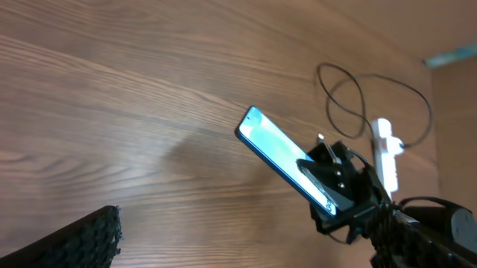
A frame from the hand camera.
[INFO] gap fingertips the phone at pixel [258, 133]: 0.19m
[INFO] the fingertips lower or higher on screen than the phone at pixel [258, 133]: lower
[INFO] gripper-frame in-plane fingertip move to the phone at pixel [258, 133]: 0.02m to the right / 0.05m down
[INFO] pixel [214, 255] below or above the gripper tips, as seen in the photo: below
